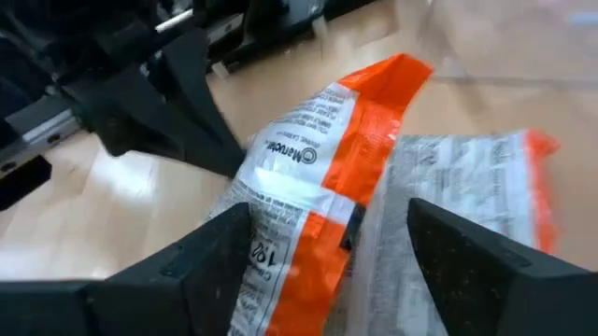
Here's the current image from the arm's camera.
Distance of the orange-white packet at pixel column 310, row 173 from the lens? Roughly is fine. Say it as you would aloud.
four inches
